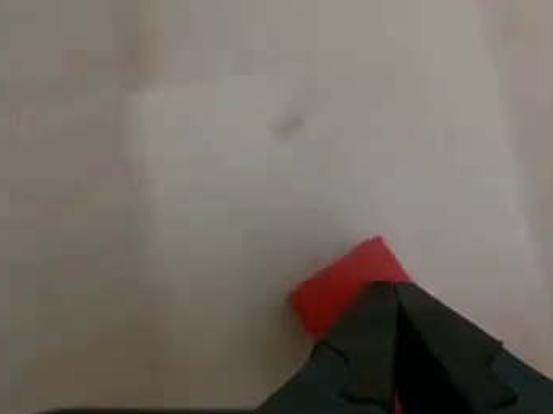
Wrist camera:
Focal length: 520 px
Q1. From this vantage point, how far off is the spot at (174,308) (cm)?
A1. 12.4 cm

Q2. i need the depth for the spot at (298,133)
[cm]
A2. 12.9 cm

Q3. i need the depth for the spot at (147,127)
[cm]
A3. 13.0 cm

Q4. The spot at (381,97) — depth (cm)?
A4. 13.0 cm

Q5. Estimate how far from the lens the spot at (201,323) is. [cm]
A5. 12.3 cm

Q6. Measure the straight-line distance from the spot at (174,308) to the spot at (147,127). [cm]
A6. 4.4 cm

